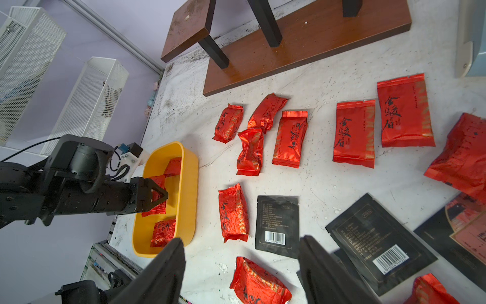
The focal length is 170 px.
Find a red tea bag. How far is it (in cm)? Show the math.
Position in the image: (292, 126)
Endpoints: (285, 165), (295, 111)
Size in pixels = √((295 - 285)² + (165 - 111)²) = 55 px
True size ≈ 10.2 cm
Depth = focal length · true size / size in pixels = 170 · 10.2 / 55 = 31.5 cm
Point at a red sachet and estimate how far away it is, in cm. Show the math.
Position in the image: (402, 93)
Endpoints: (398, 78), (408, 146)
Size in pixels = √((408 - 398)² + (146 - 78)²) = 69 px
True size ≈ 10.4 cm
Depth = focal length · true size / size in pixels = 170 · 10.4 / 69 = 25.6 cm
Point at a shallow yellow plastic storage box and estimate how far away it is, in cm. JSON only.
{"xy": [181, 185], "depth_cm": 37.8}
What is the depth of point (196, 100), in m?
0.563
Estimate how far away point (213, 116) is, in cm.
49.1
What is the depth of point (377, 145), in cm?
26.2
